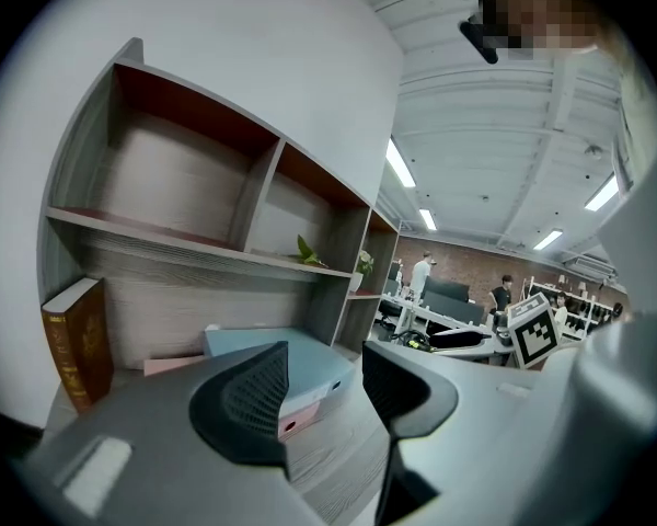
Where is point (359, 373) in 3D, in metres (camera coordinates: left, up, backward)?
(-0.115, -0.398, -0.527)

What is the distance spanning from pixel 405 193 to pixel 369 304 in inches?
131.41

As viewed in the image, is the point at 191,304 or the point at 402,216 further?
the point at 402,216

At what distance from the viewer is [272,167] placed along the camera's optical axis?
23.8cm

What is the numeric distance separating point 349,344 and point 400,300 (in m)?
1.913

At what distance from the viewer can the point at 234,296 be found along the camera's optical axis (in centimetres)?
37.1

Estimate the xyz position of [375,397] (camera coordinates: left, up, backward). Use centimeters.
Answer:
(-3.1, -8.8, -8.9)

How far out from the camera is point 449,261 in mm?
4467

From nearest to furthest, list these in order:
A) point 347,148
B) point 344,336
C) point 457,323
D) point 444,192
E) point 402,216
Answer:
1. point 347,148
2. point 344,336
3. point 457,323
4. point 444,192
5. point 402,216

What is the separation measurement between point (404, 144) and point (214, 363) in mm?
2826

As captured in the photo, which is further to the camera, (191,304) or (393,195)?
(393,195)

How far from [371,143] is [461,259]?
5.294 meters

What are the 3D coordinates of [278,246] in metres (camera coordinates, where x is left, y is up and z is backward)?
(0.132, 0.046, -0.426)

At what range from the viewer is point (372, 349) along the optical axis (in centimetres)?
9.6

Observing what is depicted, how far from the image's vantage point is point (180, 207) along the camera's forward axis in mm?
246

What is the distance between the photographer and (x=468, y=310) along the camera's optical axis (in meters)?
1.760

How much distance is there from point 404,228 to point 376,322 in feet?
11.134

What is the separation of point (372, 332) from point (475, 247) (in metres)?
4.147

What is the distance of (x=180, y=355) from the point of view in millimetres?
283

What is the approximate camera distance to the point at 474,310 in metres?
1.704

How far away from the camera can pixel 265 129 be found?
214 millimetres

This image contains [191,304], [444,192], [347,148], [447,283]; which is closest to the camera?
[191,304]

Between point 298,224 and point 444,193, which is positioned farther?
point 444,193
